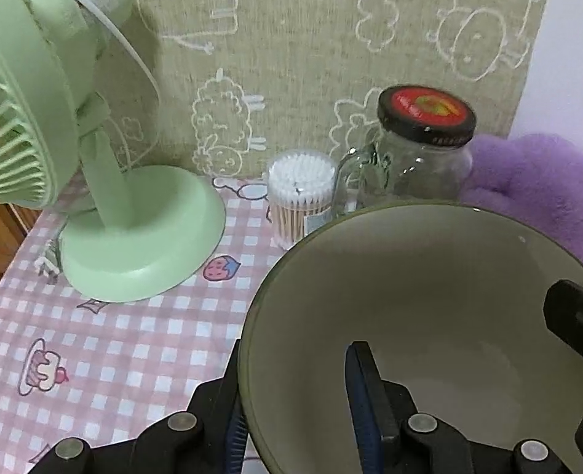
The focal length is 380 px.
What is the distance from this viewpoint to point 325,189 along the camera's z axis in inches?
11.20

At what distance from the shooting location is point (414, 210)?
5.01 inches

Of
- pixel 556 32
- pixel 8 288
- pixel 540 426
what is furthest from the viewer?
pixel 8 288

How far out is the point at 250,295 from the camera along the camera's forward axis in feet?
0.986

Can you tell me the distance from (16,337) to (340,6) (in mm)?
398

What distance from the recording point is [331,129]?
1.157ft

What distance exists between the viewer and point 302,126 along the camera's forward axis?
356 millimetres

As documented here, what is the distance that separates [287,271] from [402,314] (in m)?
0.050

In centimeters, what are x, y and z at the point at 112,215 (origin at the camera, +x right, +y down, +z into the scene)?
(-16.1, -2.0, 31.5)

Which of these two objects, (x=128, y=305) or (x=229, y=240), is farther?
(x=229, y=240)

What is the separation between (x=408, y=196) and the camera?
25.9 cm

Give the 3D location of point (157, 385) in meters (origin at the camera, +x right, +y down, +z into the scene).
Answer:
(-0.098, 0.106, 0.248)

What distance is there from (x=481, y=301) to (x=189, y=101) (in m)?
0.322

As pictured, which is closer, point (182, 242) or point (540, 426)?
point (540, 426)

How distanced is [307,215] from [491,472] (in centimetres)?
24.6

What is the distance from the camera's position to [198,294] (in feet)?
0.993

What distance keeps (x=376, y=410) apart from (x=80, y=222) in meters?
0.347

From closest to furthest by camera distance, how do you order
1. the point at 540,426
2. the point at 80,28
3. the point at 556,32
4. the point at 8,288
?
the point at 540,426, the point at 80,28, the point at 556,32, the point at 8,288

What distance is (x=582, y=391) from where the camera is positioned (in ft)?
0.297

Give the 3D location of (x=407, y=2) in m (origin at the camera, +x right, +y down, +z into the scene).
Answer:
(0.092, -0.190, 0.252)

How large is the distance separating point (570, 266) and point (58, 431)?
0.323m

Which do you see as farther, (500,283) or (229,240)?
(229,240)

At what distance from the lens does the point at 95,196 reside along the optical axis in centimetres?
30.0
